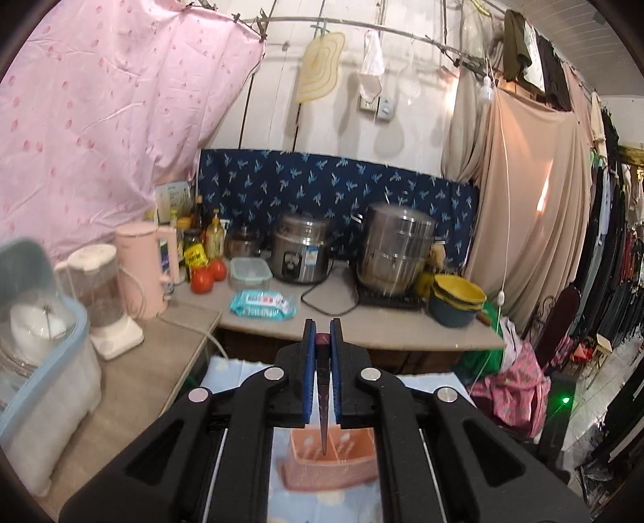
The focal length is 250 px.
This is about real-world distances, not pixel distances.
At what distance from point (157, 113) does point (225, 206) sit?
1.983ft

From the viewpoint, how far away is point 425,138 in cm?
113.8

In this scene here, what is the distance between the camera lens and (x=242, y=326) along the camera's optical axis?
0.673m

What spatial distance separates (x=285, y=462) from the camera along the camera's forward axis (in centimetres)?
30.8

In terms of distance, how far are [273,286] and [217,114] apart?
0.864 metres

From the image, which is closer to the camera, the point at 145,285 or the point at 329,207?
the point at 145,285

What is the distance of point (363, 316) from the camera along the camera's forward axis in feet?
2.758

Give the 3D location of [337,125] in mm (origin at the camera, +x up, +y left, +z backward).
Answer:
(681, -77, -1113)

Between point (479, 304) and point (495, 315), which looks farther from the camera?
point (495, 315)

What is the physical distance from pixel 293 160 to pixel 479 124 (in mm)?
984

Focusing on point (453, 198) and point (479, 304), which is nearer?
point (479, 304)

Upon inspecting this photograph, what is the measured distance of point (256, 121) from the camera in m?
1.090

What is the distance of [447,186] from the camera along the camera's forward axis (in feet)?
3.612

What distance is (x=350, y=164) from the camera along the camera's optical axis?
3.519 feet

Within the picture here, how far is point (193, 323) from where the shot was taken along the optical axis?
591 millimetres

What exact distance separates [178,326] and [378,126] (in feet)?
4.018

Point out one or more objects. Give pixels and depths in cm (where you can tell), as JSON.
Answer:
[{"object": "dark maroon chopstick", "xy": [323, 386], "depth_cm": 10.7}, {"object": "rice cooker", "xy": [302, 254], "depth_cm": 91.7}, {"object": "steel steamer pot", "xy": [397, 254], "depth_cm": 84.7}, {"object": "pink utensil holder", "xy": [330, 459]}, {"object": "pink kettle", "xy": [147, 270], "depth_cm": 52.1}, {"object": "wipes pack", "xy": [264, 305], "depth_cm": 72.7}]

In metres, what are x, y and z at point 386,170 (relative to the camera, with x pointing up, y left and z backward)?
(0.424, -0.300, -1.082)
